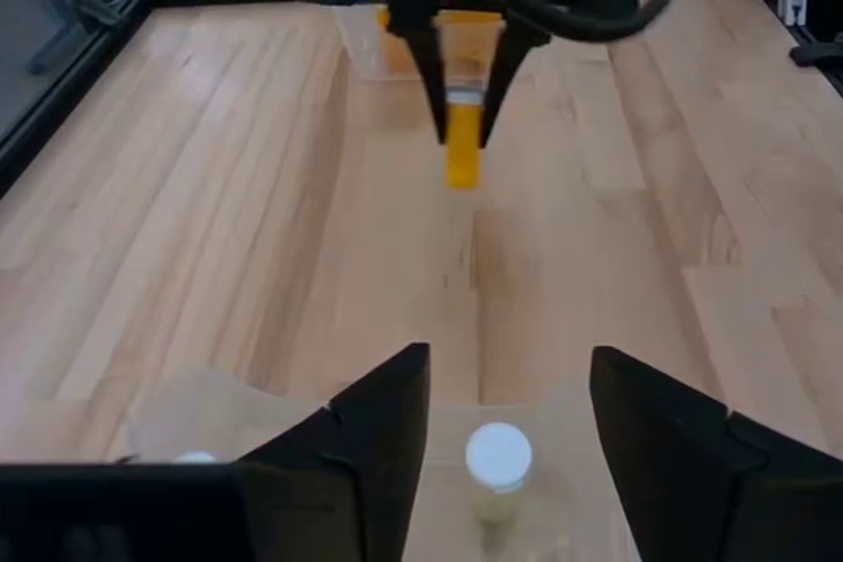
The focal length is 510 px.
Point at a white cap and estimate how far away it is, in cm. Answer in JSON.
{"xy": [498, 450], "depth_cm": 19.7}
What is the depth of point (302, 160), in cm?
41.3
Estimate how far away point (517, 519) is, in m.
0.24
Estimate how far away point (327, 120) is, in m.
0.45
